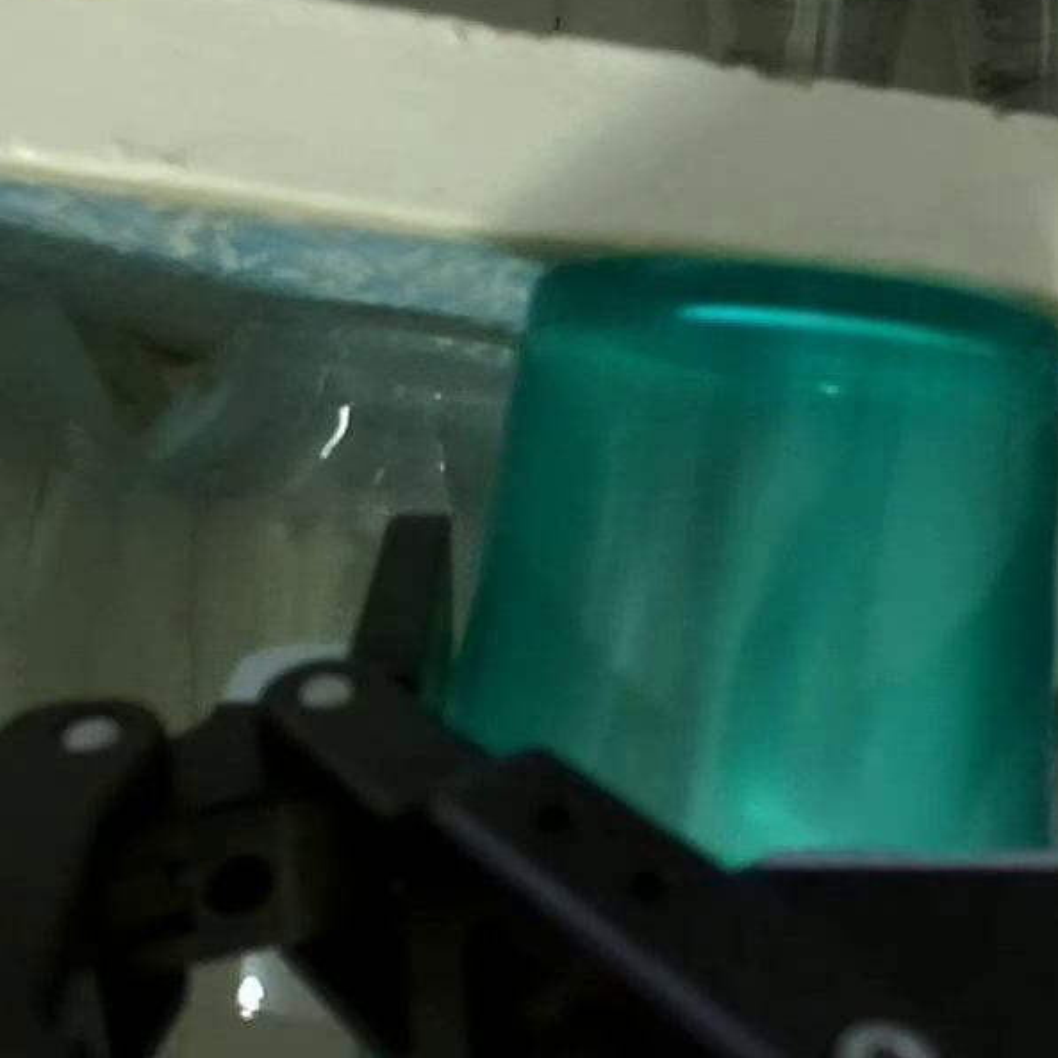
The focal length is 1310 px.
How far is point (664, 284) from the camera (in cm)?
14.3
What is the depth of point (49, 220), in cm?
16.5
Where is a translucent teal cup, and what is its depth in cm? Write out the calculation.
Pixel: (759, 636)
Edge pixels: (486, 556), (1051, 571)
Size in pixels = sqrt((1051 - 486)^2 + (571 - 556)^2) = 565 px
Actual size: about 6.5 cm
Distance from the camera = focal length * actual size / size in pixels = 1310 * 6.5 / 565 = 15.1 cm
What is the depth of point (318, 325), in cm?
22.3
